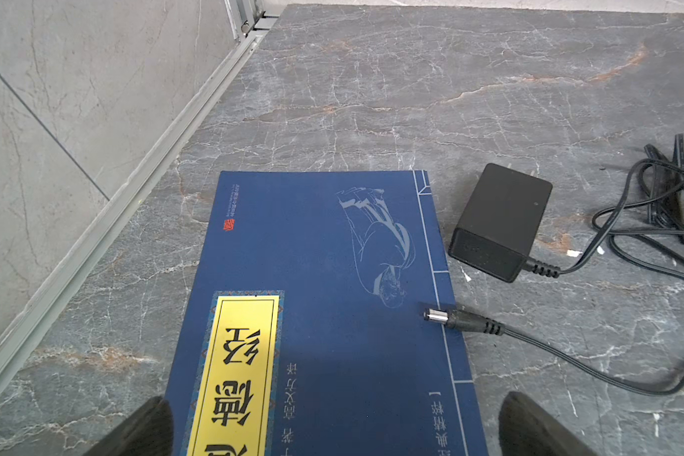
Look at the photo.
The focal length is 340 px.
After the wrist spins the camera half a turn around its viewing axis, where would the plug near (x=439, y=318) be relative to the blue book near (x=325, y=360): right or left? left
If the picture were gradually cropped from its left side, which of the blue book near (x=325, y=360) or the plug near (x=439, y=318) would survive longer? the plug
